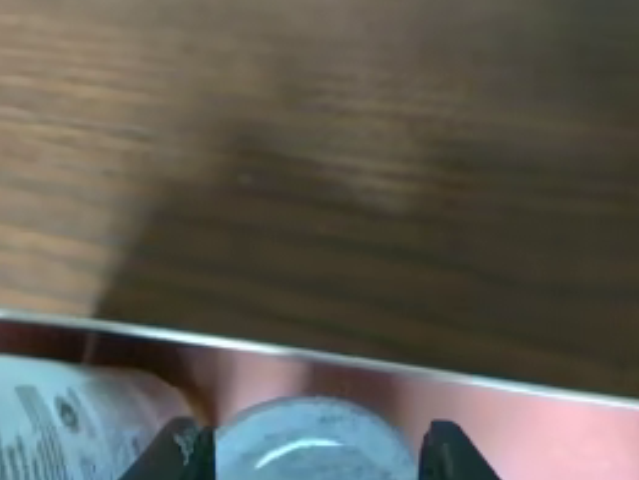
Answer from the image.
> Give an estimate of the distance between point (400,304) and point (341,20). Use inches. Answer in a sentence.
The Euclidean distance from point (400,304) to point (341,20) measures 4.1 in.
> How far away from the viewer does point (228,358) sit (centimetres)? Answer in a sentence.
The range from the camera to point (228,358) is 26.3 cm.
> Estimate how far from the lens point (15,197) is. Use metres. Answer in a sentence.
Point (15,197) is at a depth of 0.279 m.
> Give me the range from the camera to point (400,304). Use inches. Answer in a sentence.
The camera sees point (400,304) at a depth of 10.4 in.
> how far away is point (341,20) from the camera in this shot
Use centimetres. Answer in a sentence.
Point (341,20) appears at a camera distance of 28.3 cm.
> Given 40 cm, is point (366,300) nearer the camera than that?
Yep.
